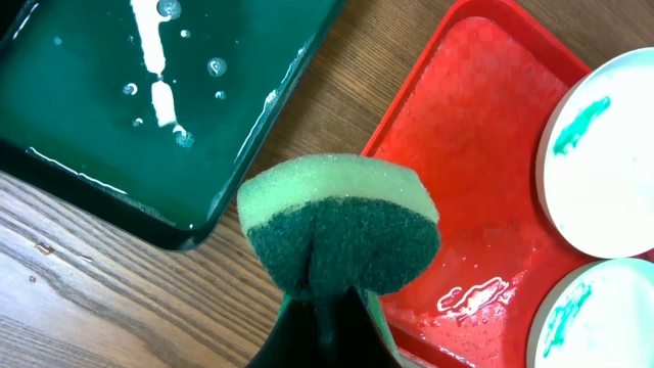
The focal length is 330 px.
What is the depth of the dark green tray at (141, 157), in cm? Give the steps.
Physical size ≈ 16.2 cm
Edge pixels: (172, 19), (172, 249)
Apparent size = 249 - 19 = 230 px
Depth = focal length × physical size / apparent size = 330 × 16.2 / 230 = 23.2 cm
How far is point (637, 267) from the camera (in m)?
0.318
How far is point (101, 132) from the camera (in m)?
0.231
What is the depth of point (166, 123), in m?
0.238
